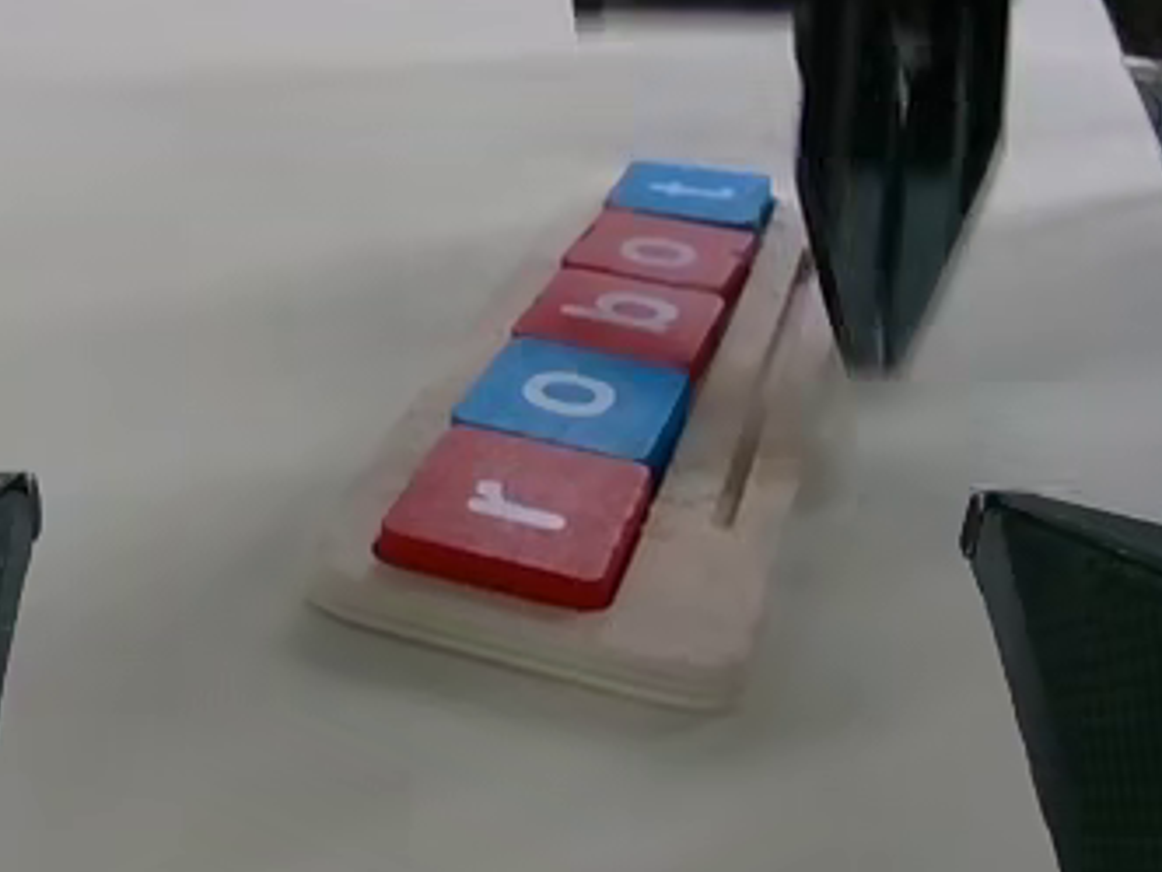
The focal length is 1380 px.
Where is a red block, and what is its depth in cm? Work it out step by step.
Location: (516, 516)
Endpoints: (406, 490), (630, 543)
Size in the image = √((630 - 406)² + (543 - 490)²) = 230 px
True size ≈ 3.2 cm
Depth = focal length × true size / size in the image = 1380 × 3.2 / 230 = 19.2 cm
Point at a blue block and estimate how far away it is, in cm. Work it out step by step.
Location: (554, 393)
Endpoints: (482, 376), (679, 423)
Size in the image = √((679 - 482)² + (423 - 376)²) = 203 px
True size ≈ 3.3 cm
Depth = focal length × true size / size in the image = 1380 × 3.3 / 203 = 22.4 cm
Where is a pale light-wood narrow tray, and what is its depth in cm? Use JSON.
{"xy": [670, 646], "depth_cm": 17.5}
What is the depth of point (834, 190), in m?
0.209
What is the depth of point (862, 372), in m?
0.231
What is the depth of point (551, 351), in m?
0.226
